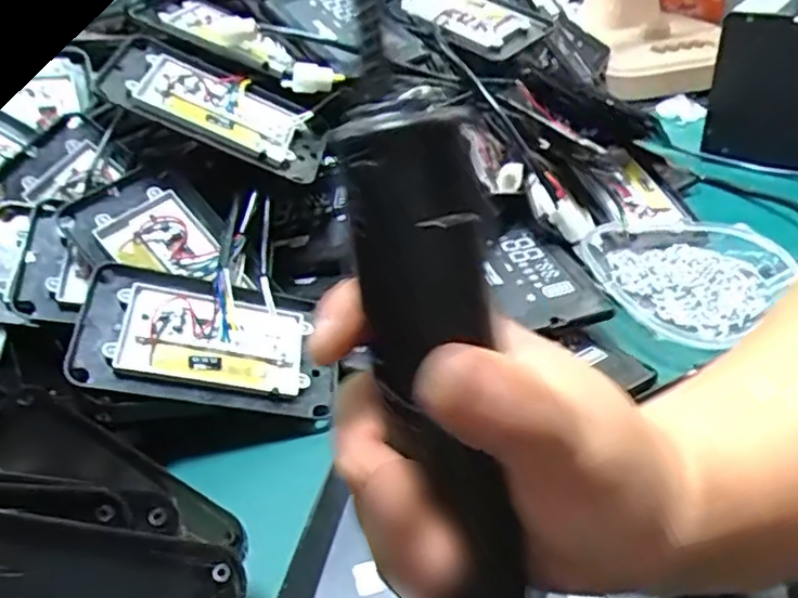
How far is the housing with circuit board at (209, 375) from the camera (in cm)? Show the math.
Endpoints: (73, 331), (336, 370)
True size ≈ 16.6 cm
Apparent size = √((336 - 73)² + (370 - 331)²) = 266 px
Focal length ≈ 700 px
Distance from the camera = focal length × true size / apparent size = 700 × 16.6 / 266 = 43.7 cm
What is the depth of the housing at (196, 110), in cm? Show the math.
Endpoints: (105, 62), (322, 155)
True size ≈ 17.4 cm
Apparent size = √((322 - 105)² + (155 - 62)²) = 236 px
Distance from the camera = focal length × true size / apparent size = 700 × 17.4 / 236 = 51.6 cm
